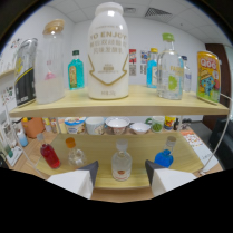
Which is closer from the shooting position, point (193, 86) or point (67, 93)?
point (67, 93)

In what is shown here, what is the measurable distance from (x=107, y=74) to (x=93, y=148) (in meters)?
0.236

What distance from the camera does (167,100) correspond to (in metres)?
0.102

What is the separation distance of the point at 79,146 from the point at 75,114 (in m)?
0.221

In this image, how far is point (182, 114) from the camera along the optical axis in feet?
0.296

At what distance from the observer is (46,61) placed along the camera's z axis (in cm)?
8.6

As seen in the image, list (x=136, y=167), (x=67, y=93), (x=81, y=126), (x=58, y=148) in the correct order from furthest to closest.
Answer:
1. (x=81, y=126)
2. (x=58, y=148)
3. (x=136, y=167)
4. (x=67, y=93)

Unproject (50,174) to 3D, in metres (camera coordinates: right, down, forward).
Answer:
(-0.165, 0.145, 0.165)

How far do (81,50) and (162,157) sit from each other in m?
2.125

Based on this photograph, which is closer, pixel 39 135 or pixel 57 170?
pixel 39 135

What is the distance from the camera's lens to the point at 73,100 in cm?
11.1

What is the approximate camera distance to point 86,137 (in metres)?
0.322

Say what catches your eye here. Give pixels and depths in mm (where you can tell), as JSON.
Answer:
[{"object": "small teal bottle", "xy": [76, 71], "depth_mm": 191}, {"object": "blue-capped bottle", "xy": [153, 68], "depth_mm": 179}, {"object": "yellow can", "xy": [209, 77]}, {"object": "round stopper", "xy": [122, 144], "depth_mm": 145}, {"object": "two-level wooden shelf", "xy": [134, 106], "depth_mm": 88}, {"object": "dark can", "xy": [25, 71]}]

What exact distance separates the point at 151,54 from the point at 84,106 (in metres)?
0.192

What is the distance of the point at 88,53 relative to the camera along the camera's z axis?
0.087m

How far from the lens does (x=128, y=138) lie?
0.312 metres

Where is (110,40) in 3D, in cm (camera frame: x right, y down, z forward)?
(-0.6, -7.6, 7.6)

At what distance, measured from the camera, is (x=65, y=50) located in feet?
4.284
